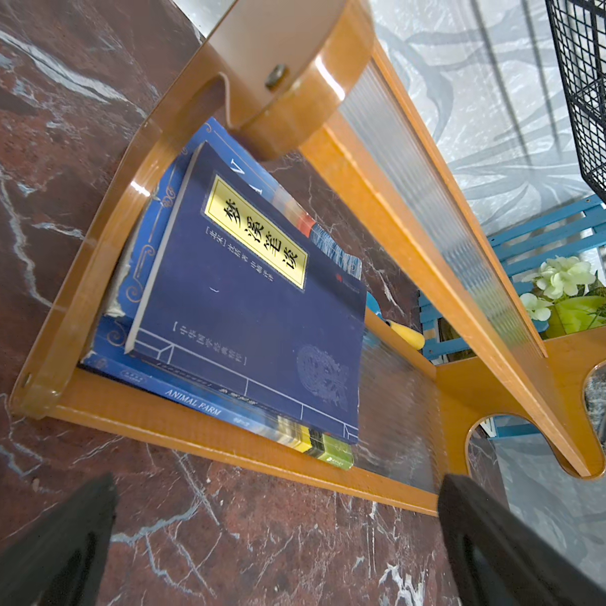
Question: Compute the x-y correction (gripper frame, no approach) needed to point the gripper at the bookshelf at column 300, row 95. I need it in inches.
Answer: right by 0.2 inches, up by 3.6 inches

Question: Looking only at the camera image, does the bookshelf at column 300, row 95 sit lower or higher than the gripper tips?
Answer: higher

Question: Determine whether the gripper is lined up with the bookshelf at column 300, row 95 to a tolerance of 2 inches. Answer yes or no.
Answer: no

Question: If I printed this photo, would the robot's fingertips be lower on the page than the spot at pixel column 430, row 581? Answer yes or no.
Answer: no

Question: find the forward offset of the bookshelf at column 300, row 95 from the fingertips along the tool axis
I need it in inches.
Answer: 0.8 inches

